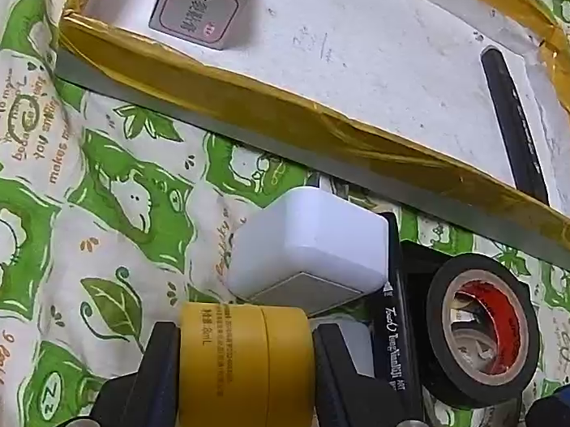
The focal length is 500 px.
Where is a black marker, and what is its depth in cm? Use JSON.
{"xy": [516, 118], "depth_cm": 26.9}
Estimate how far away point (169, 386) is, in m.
0.094
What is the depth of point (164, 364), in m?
0.095
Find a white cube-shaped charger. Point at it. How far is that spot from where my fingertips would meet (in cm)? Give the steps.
Where the fingertips would meet: at (242, 335), depth ≈ 13.1 cm
White cube-shaped charger: at (317, 252), depth ≈ 14.4 cm
Ahead = object depth - fingertip depth = 14.4 - 13.1 = 1.3 cm
Right of the fingertips ≈ 2.2 cm
Down from the fingertips ≈ -2.1 cm
Total distance = √(ahead² + right² + down²) = √(1.3² + 2.2² + (-2.1)²) = 3.3 cm
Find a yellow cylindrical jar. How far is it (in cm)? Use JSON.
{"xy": [244, 377], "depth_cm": 10.3}
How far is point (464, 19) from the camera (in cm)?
31.7
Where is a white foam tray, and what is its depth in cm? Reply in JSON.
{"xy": [252, 98], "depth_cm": 16.7}
